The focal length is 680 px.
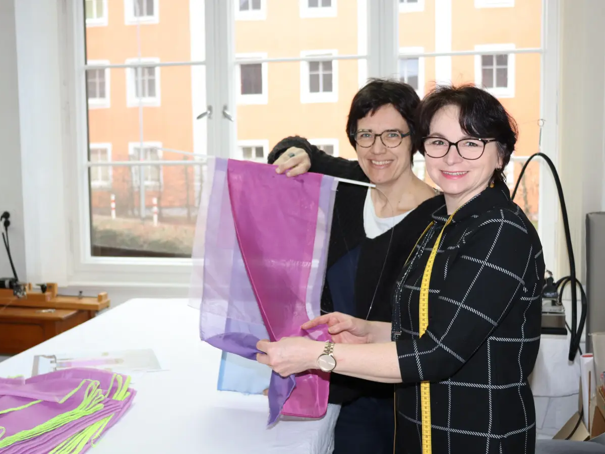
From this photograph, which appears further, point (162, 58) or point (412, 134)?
point (162, 58)

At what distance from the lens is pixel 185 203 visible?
3.64 meters

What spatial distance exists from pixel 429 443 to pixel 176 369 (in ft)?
3.09

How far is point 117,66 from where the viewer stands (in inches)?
142

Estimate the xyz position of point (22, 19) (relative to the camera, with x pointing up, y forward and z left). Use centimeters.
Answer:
(103, 332, 139)

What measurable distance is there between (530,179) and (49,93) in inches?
97.6

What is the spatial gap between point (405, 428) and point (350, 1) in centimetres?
255

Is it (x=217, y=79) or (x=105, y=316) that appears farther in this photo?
(x=217, y=79)

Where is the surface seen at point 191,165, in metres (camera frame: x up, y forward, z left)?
(0.33, 3.59, 0.59)

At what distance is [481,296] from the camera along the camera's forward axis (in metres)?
1.17

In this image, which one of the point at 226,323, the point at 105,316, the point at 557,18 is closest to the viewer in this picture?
the point at 226,323

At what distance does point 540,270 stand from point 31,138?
285 centimetres

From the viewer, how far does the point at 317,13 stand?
3432 mm

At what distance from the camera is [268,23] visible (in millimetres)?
3469

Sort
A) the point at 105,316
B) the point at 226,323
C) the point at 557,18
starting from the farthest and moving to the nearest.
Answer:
the point at 557,18, the point at 105,316, the point at 226,323

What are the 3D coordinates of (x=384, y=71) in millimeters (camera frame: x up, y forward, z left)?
(765, 3365, -404)

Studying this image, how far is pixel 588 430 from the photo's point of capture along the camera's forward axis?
2.51m

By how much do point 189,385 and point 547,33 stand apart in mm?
2444

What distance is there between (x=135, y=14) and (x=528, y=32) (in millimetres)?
1986

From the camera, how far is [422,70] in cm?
338

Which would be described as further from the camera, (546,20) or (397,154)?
(546,20)

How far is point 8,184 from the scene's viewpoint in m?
3.45

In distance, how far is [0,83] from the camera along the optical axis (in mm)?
3407
